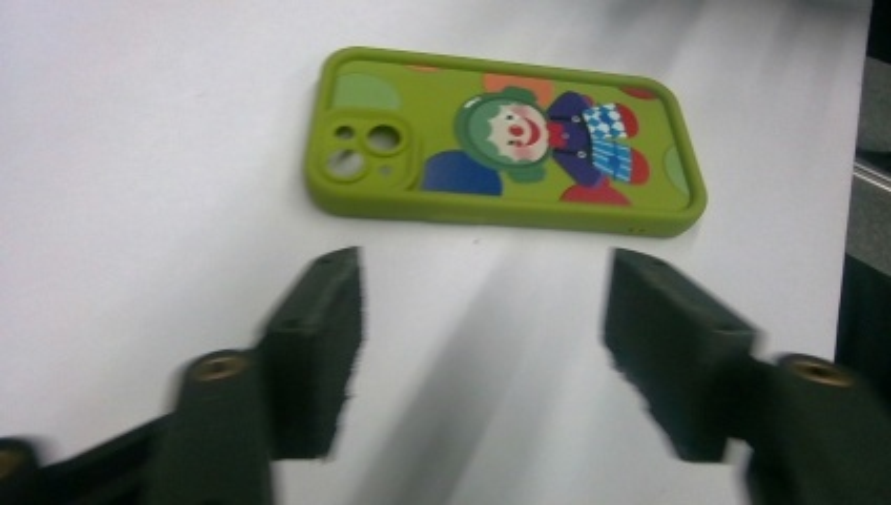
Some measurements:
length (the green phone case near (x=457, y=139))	15 centimeters
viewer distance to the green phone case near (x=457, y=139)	17 centimeters
